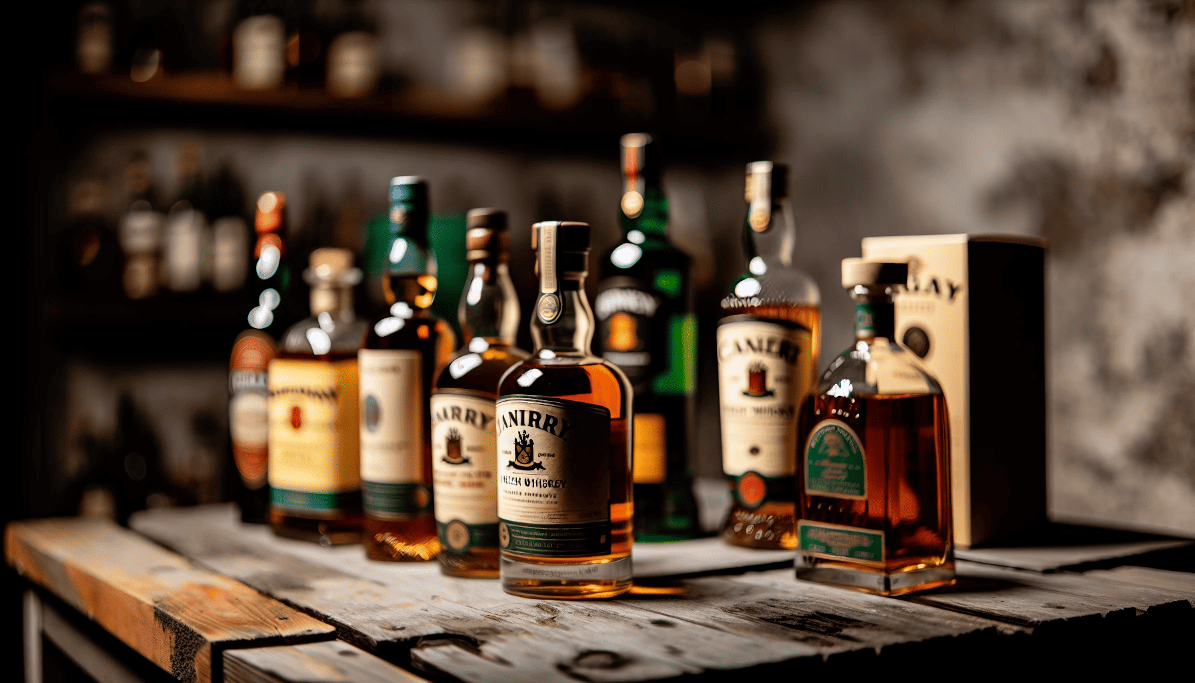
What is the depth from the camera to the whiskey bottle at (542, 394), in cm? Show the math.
Edge pixels: (566, 220), (563, 597)
True span across the line of sight: about 31.4 cm
Span in the image = sqrt((566 - 563)^2 + (597 - 220)^2) = 377 px
Focal length: about 1060 px
Depth = focal length * true span / span in the image = 1060 * 31.4 / 377 = 88.3 cm
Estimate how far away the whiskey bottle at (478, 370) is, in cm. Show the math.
Edge pixels: (501, 209), (452, 574)
True span across the line of sight: about 33.6 cm
Span in the image = sqrt((501 - 452)^2 + (574 - 209)^2) = 368 px
Depth = focal length * true span / span in the image = 1060 * 33.6 / 368 = 96.8 cm
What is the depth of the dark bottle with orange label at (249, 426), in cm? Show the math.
Edge pixels: (252, 328), (245, 522)
True span across the line of sight: about 24.0 cm
Span in the image = sqrt((252 - 245)^2 + (522 - 328)^2) = 194 px
Depth = focal length * true span / span in the image = 1060 * 24.0 / 194 = 131.1 cm
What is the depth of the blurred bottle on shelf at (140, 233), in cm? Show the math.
Edge pixels: (142, 151), (136, 299)
True span across the line of sight: about 34.4 cm
Span in the image = sqrt((142 - 136)^2 + (299 - 151)^2) = 148 px
Depth = focal length * true span / span in the image = 1060 * 34.4 / 148 = 246.4 cm
